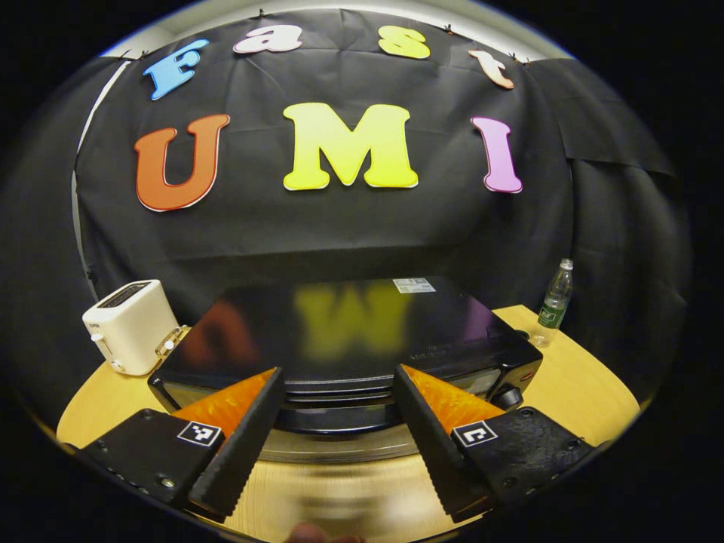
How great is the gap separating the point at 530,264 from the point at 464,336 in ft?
2.235

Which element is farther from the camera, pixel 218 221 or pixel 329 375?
pixel 218 221

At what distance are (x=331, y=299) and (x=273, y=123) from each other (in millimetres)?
532

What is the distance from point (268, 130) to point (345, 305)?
0.530 meters

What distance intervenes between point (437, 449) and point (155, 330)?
50.8 cm

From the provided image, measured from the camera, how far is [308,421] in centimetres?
12.1

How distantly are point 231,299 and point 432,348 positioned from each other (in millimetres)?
217

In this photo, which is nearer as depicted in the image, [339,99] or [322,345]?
[322,345]

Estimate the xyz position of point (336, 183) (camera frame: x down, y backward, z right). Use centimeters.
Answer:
(-23.6, -53.2, -5.7)

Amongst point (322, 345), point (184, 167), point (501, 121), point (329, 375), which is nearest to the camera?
point (329, 375)

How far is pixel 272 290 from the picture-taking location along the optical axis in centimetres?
26.8

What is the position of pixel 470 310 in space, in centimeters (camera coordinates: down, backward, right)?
(4.3, -22.0, 10.9)

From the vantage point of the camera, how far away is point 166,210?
44.0 centimetres

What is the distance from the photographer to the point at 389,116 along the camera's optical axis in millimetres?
501

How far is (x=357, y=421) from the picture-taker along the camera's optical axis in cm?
12.2

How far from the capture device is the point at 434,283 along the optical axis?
28.8 cm

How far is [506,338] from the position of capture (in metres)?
0.170

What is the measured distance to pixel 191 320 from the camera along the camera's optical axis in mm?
519

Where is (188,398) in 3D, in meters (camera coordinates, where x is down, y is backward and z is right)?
(0.104, -0.117, -0.123)

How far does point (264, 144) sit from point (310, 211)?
0.231m

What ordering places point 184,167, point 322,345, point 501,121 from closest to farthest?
point 322,345 < point 184,167 < point 501,121

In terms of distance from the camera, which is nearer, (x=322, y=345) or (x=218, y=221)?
(x=322, y=345)

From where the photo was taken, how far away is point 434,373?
0.140 metres
